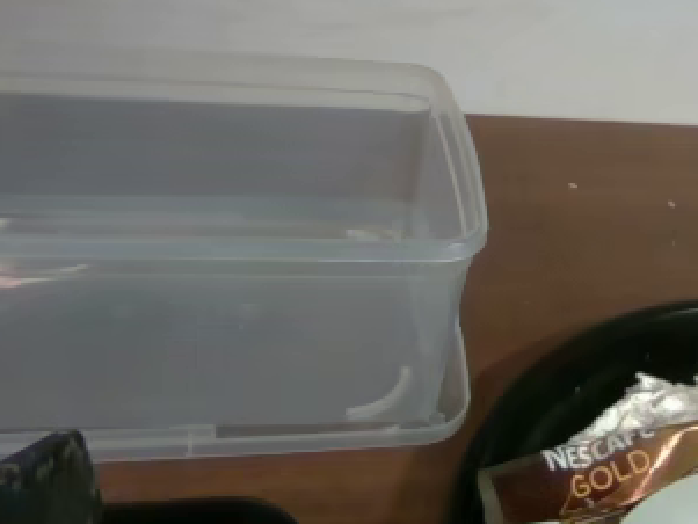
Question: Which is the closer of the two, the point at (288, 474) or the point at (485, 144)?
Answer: the point at (288, 474)

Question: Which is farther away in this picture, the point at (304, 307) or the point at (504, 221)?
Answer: the point at (504, 221)

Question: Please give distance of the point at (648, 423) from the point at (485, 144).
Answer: around 32.1 centimetres

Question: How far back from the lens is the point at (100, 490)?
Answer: around 31.3 centimetres

